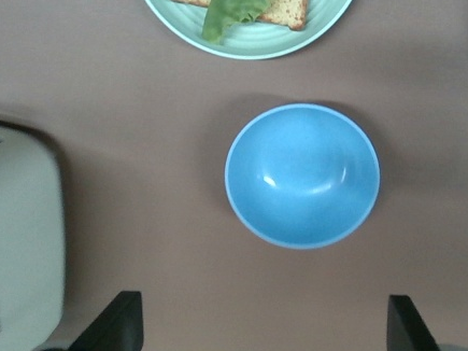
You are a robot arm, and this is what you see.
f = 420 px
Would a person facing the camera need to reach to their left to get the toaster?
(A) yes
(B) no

B

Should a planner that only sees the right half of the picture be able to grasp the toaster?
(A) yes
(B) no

B

